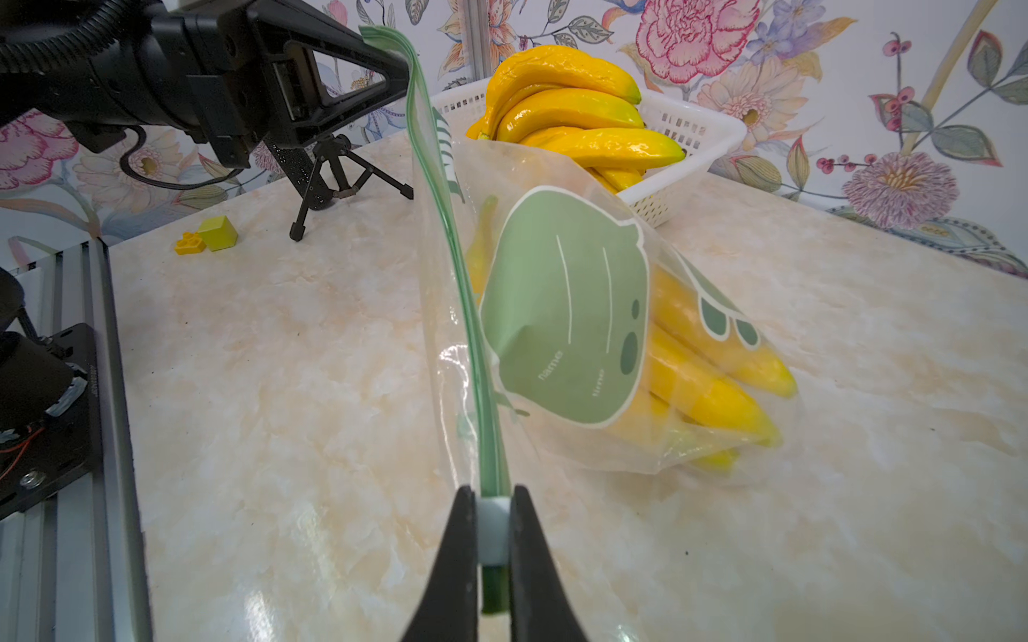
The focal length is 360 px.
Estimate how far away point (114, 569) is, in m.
0.246
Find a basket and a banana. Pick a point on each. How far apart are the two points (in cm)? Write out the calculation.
Basket: at (697, 123), depth ~ 40.4 cm
Banana: at (576, 108), depth ~ 41.3 cm
Gap in the image plane ~ 13.7 cm
Depth gap = 41.3 - 40.4 = 0.9 cm
Straight-line distance = sqrt(gap in the image plane**2 + depth gap**2) = sqrt(13.7**2 + 0.9**2) = 13.7 cm
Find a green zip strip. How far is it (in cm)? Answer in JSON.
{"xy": [490, 460], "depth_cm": 9.0}
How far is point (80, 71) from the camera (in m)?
0.178
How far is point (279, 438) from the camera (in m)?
0.300
